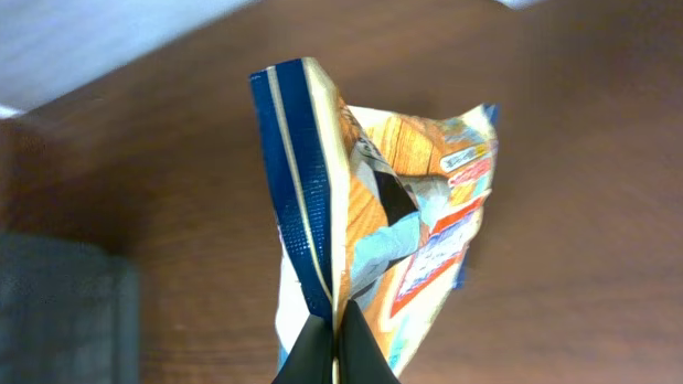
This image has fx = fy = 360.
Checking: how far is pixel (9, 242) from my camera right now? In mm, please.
Approx. 320mm.
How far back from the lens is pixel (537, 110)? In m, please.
Approx. 0.290m.
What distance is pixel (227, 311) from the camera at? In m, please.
Approx. 0.374m.
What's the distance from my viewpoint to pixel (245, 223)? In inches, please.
Approx. 15.2in.
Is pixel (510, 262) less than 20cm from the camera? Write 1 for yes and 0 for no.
0
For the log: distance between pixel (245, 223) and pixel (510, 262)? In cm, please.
Approx. 25.9cm.
